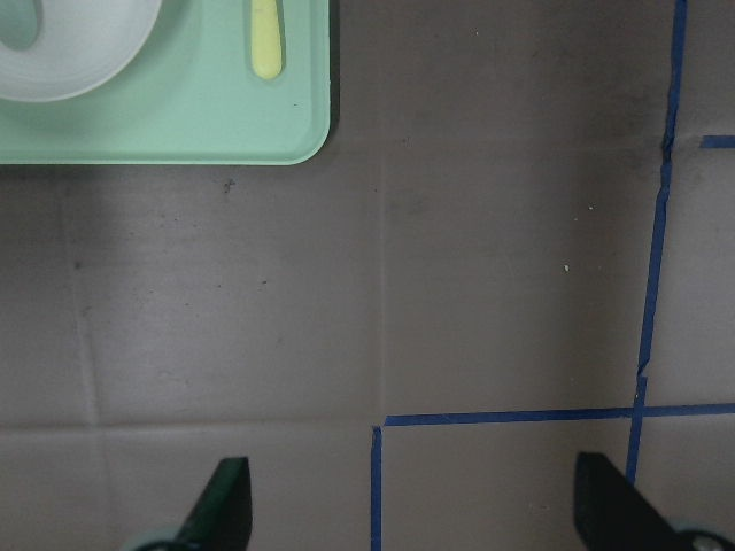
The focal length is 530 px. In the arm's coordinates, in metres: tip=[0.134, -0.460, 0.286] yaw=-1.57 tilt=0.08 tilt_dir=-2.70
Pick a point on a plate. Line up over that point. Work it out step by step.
Plate: at (82, 52)
Going straight down, the gripper lands at: (373, 287)
Error right in the picture ≈ -0.214 m
Error up in the picture ≈ 0.186 m
Picture right, in the arm's axes = (cos(yaw), sin(yaw)) = (cos(-1.57), sin(-1.57)) = (0.001, -1.000)
Picture up, in the arm's axes = (-sin(yaw), cos(yaw)) = (1.000, 0.001)
Move = error right × picture right + error up × picture up = -0.214 × (0.001, -1.000) + 0.186 × (1.000, 0.001) = (0.186, 0.214) m
New position = tip + move = (0.134, -0.460) + (0.186, 0.214) = (0.320, -0.246) m
Distance to move = √(0.186² + 0.214²) = 0.284 m
Already lined up (within 0.02 m)? 0.284 ≥ 0.02, so no
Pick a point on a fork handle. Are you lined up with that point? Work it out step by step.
Fork handle: at (265, 40)
Going straight down, the gripper lands at: (373, 287)
Error right in the picture ≈ -0.078 m
Error up in the picture ≈ 0.192 m
Picture right, in the arm's axes = (cos(yaw), sin(yaw)) = (cos(-1.57), sin(-1.57)) = (0.001, -1.000)
Picture up, in the arm's axes = (-sin(yaw), cos(yaw)) = (1.000, 0.001)
Move = error right × picture right + error up × picture up = -0.078 × (0.001, -1.000) + 0.192 × (1.000, 0.001) = (0.192, 0.078) m
New position = tip + move = (0.134, -0.460) + (0.192, 0.078) = (0.326, -0.382) m
Distance to move = √(0.192² + 0.078²) = 0.207 m
Lined up (within 0.02 m)? 0.207 ≥ 0.02, so no
